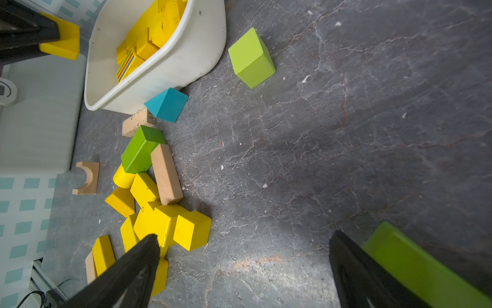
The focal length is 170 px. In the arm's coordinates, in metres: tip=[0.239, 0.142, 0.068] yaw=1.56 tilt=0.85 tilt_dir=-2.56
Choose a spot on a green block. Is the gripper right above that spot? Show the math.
Green block: pixel (253, 65)
Where the gripper would land: (281, 227)
Gap right in the picture ~ -0.009 m
Gap up in the picture ~ 0.129 m
Picture right, in the arm's axes = (cos(yaw), sin(yaw)) = (cos(1.56), sin(1.56)) = (0.011, 1.000)
Picture up, in the arm's axes = (-sin(yaw), cos(yaw)) = (-1.000, 0.011)
Move = gap right * picture right + gap up * picture up = -0.009 * (0.011, 1.000) + 0.129 * (-1.000, 0.011) = (-0.129, -0.008) m
Target = tip + move = (0.239, 0.142) + (-0.129, -0.008) = (0.110, 0.134) m
Length of the move = sqrt((-0.129)**2 + (-0.008)**2) = 0.129 m
Lined up (within 0.02 m)? 0.129 >= 0.02, so no
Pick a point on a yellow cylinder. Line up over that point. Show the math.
Yellow cylinder: pixel (123, 179)
Where the gripper would land: (281, 227)
Gap right in the picture ~ -0.224 m
Gap up in the picture ~ 0.042 m
Picture right, in the arm's axes = (cos(yaw), sin(yaw)) = (cos(1.56), sin(1.56)) = (0.011, 1.000)
Picture up, in the arm's axes = (-sin(yaw), cos(yaw)) = (-1.000, 0.011)
Move = gap right * picture right + gap up * picture up = -0.224 * (0.011, 1.000) + 0.042 * (-1.000, 0.011) = (-0.044, -0.224) m
Target = tip + move = (0.239, 0.142) + (-0.044, -0.224) = (0.195, -0.082) m
Length of the move = sqrt((-0.044)**2 + (-0.224)**2) = 0.228 m
Lined up before moving (within 0.02 m)? 0.228 >= 0.02, so no
